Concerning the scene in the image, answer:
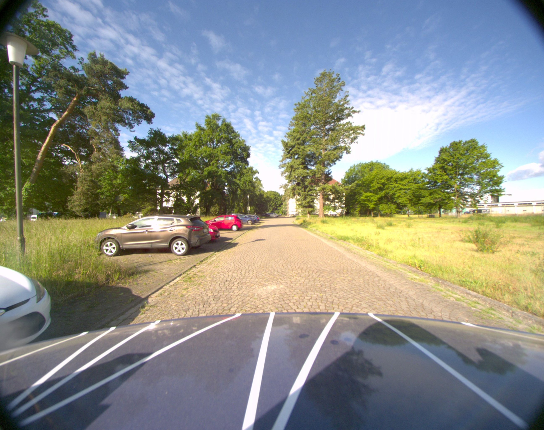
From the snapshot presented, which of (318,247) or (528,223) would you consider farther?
(528,223)

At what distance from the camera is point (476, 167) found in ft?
83.7

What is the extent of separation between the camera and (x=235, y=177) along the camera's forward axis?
57.6m

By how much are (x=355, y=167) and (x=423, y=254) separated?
62.4m

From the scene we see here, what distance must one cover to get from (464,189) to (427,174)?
549 centimetres

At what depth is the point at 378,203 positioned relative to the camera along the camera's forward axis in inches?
1726

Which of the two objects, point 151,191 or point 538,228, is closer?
point 538,228

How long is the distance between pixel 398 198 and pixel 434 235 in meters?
28.6

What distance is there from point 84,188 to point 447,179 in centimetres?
4462

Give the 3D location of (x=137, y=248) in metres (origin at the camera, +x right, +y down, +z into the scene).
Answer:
(-5.12, 1.16, 7.19)

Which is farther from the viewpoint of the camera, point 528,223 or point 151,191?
point 151,191

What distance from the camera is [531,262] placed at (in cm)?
573

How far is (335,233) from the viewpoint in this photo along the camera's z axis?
13.4 meters

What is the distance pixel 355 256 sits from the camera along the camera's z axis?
24.5 feet

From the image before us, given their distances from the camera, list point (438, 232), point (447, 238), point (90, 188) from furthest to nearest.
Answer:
point (90, 188)
point (438, 232)
point (447, 238)

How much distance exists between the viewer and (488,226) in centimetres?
1782

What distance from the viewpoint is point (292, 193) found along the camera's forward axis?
4208 centimetres

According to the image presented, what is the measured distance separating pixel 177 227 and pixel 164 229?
1.27m

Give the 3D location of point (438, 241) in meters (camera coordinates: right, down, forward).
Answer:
(8.52, 1.26, 9.85)

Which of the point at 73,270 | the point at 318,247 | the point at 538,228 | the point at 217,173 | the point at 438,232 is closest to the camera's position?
the point at 73,270

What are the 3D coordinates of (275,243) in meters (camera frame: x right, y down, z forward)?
(0.13, 1.42, 10.31)

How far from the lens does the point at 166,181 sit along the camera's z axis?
34.3 m

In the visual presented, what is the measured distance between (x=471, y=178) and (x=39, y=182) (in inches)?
2171
